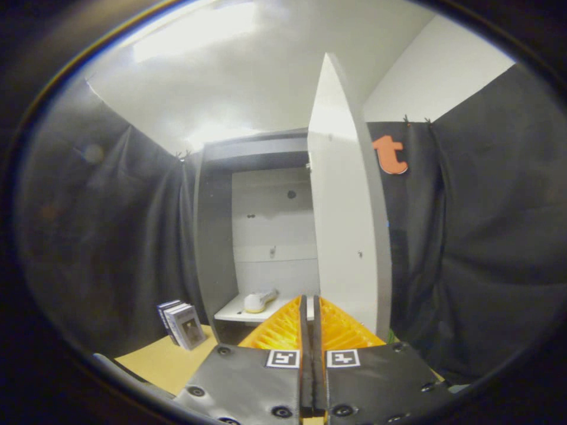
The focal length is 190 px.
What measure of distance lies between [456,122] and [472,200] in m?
0.498

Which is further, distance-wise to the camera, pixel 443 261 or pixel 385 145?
pixel 385 145

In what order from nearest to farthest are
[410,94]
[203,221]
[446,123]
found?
1. [203,221]
2. [446,123]
3. [410,94]

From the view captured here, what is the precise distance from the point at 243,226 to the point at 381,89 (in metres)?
1.912

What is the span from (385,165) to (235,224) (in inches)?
32.18

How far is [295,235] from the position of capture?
0.769m

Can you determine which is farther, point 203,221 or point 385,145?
point 385,145

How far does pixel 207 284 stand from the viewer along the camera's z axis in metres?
0.491

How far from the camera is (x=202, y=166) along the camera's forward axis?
0.530 meters

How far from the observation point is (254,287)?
0.740 metres

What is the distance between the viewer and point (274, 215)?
2.591ft

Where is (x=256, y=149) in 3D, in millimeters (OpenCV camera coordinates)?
(-90, -221, 566)

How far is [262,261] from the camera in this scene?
2.488 ft

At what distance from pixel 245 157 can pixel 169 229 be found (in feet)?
2.492

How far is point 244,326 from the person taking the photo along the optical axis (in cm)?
66.2

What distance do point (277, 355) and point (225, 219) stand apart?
686 mm

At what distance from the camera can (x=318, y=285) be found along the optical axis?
731 mm

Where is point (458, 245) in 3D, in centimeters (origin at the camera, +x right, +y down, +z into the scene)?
(83.3, 17.9, 63.5)

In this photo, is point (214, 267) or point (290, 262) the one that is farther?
point (290, 262)

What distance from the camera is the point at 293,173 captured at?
817 millimetres

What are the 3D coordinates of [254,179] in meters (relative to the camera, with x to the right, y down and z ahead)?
(-0.126, -0.165, 0.822)

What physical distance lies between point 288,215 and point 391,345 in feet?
2.399

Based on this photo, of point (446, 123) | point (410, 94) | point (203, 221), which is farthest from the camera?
point (410, 94)
